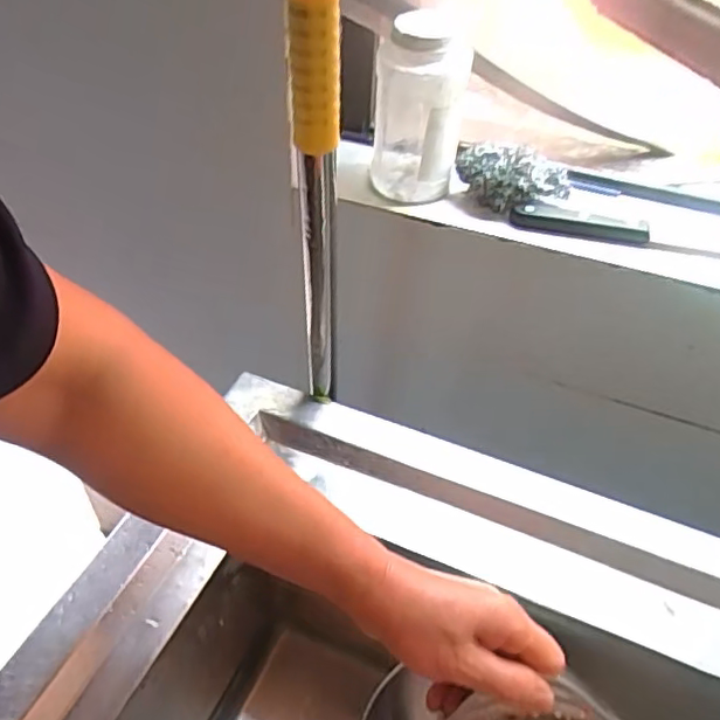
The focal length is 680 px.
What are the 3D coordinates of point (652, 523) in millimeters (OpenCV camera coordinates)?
(219, 125, 524)

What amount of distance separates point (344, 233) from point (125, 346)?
366mm

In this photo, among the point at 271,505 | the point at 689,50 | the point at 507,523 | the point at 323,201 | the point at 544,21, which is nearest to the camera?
the point at 271,505

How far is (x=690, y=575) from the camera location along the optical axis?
50.1 centimetres

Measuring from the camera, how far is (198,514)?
34.8 cm

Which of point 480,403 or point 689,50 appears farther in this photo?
point 689,50

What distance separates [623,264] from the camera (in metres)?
0.57

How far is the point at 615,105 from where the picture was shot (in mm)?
785

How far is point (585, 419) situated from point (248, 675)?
0.42 metres

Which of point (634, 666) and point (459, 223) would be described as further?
point (459, 223)

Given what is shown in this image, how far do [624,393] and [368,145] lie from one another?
0.34 metres

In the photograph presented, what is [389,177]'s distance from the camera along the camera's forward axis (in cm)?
63.4

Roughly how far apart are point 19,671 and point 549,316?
50.4 cm

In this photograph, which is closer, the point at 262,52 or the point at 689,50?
the point at 262,52

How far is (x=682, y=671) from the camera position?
0.47m

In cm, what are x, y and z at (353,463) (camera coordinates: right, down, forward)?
(-0.7, 8.9, 57.1)

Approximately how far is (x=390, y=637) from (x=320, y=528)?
73mm

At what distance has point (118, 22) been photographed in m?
0.65

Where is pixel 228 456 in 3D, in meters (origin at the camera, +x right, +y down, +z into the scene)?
(-0.068, 0.050, 0.341)

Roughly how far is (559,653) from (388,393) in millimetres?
400

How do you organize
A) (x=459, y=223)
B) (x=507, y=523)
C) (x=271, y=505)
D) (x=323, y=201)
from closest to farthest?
(x=271, y=505) → (x=323, y=201) → (x=507, y=523) → (x=459, y=223)

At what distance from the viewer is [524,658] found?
374mm

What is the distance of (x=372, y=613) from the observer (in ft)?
1.19
